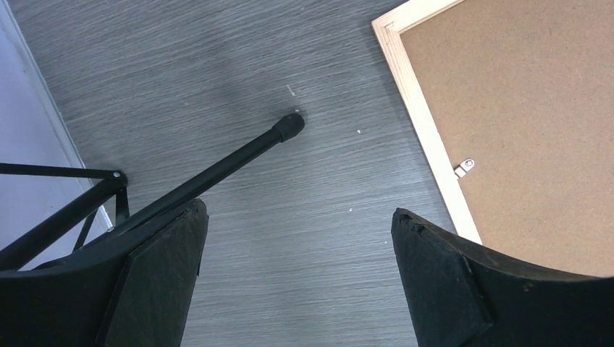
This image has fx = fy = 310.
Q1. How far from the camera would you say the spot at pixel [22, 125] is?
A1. Around 32.9 cm.

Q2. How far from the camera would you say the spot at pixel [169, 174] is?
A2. Around 31.7 cm.

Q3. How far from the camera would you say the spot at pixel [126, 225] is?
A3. Around 19.3 cm.

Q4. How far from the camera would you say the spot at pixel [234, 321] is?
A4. Around 36.3 cm.

